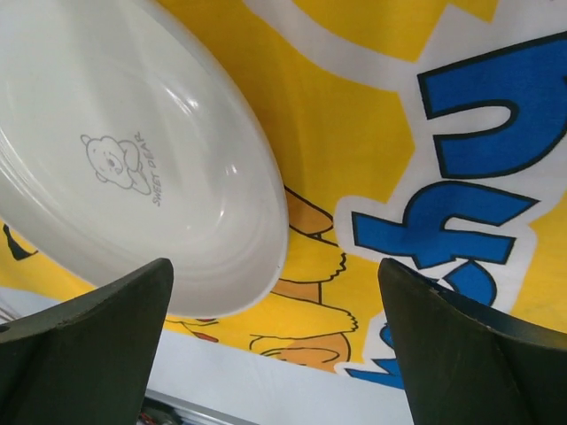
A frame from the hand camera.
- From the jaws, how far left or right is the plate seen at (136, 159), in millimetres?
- 70 millimetres to the left
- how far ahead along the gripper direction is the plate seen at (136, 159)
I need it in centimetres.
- 5.4 centimetres
